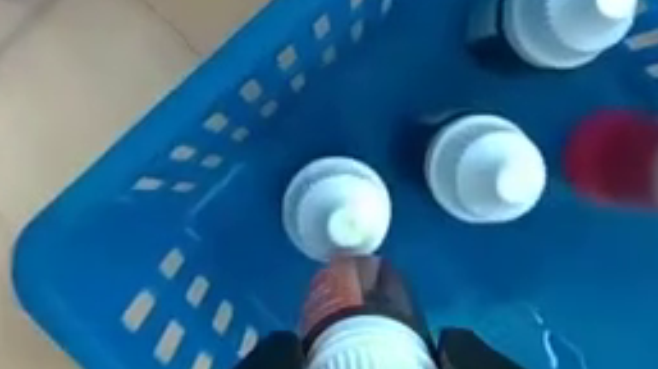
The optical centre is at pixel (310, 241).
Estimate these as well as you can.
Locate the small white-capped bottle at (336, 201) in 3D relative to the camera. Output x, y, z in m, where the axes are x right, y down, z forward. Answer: (0.005, -0.006, 0.146)
